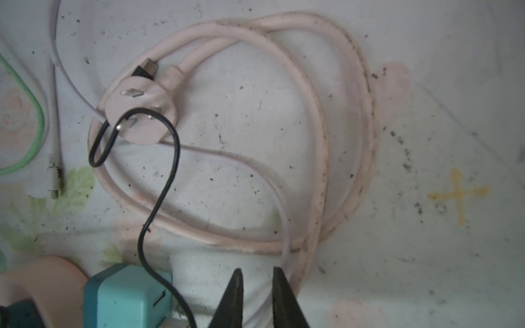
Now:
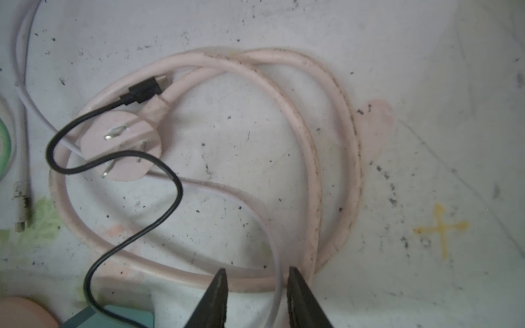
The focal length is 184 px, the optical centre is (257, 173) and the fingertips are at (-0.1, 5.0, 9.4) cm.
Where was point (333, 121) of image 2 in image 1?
[346, 87]
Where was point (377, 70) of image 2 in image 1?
[394, 31]
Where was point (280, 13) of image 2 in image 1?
out of view
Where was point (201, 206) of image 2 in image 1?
[215, 174]
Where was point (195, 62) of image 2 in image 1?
[207, 32]
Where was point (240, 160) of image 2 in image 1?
[252, 129]
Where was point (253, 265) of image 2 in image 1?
[264, 230]
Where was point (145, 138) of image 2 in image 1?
[160, 101]
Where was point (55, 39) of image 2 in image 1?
[79, 20]
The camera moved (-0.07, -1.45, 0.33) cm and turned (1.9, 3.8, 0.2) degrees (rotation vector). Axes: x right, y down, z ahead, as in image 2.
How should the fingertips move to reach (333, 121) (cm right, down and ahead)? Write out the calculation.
Same point in image 1: (346, 87)
Lens distortion: small, but non-square pixels can throw off triangulation
Depth ≈ 10.6 cm
Right of the camera ≈ 4.4 cm
Down from the camera ≈ -2.8 cm
From the fingertips = (right, down, depth) - fingertips = (4.4, -2.8, 10.6) - (-0.1, 5.0, 9.4) = (4.5, -7.8, 1.2) cm
Between the fingers? no
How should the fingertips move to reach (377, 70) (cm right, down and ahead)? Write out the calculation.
Same point in image 1: (394, 31)
Lens distortion: small, but non-square pixels can throw off triangulation
Depth ≈ 10.3 cm
Right of the camera ≈ 6.7 cm
Down from the camera ≈ -5.4 cm
From the fingertips = (right, down, depth) - fingertips = (6.7, -5.4, 10.3) - (-0.1, 5.0, 9.4) = (6.8, -10.4, 0.9) cm
Between the fingers? no
